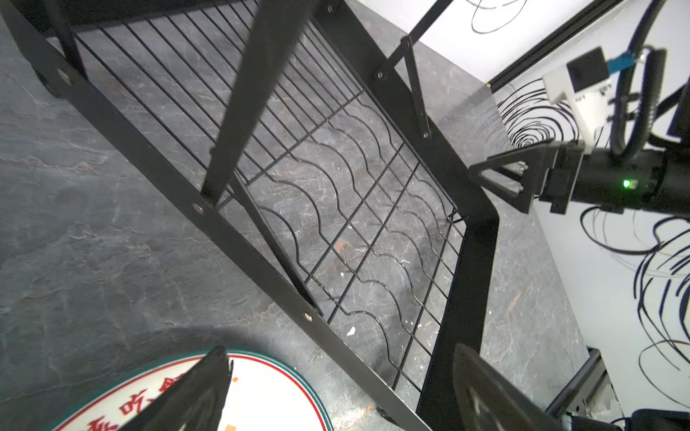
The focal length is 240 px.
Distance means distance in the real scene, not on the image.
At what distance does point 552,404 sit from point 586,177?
380 mm

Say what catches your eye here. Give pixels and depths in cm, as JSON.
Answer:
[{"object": "orange sunburst plate", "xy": [268, 395], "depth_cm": 17.6}]

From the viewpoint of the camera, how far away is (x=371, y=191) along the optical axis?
29.1 cm

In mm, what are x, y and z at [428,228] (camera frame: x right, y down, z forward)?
(125, 14, 351)

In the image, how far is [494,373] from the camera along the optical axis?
76mm

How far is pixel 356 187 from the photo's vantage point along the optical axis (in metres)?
0.290

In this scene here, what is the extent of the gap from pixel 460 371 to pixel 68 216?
240mm

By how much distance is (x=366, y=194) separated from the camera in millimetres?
288

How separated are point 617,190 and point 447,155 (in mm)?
168

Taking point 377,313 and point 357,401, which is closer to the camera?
point 357,401

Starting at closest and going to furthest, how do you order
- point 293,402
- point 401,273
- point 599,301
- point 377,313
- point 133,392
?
point 133,392, point 293,402, point 377,313, point 401,273, point 599,301

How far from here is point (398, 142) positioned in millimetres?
373

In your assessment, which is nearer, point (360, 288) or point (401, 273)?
point (360, 288)

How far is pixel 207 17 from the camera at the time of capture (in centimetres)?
25.5

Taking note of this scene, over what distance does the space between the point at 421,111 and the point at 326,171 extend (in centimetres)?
14.6

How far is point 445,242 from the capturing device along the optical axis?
0.341 meters

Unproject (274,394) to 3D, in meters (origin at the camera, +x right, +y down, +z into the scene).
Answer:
(-0.050, 0.122, 0.177)

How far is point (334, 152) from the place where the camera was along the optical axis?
287 millimetres
